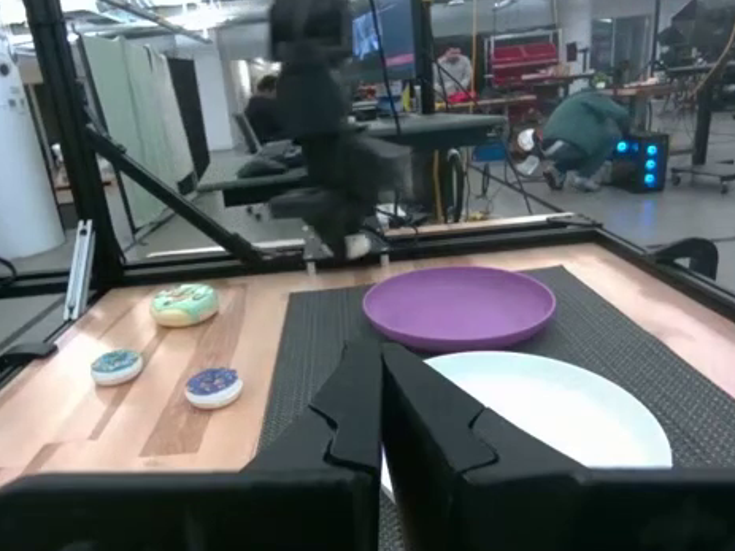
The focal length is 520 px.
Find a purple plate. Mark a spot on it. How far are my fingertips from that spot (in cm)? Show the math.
Where the fingertips would meet: pixel (378, 361), depth ≈ 10.9 cm
Purple plate: pixel (459, 308), depth ≈ 56.1 cm
Ahead = object depth − fingertip depth = 56.1 − 10.9 = 45.2 cm
Right of the fingertips ≈ 13.3 cm
Down from the fingertips ≈ 2.0 cm
Straight-line distance = √(ahead² + right² + down²) = √(45.2² + 13.3² + 2.0²) = 47.2 cm
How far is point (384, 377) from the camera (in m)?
0.089
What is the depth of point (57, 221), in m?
3.610
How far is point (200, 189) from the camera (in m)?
1.212
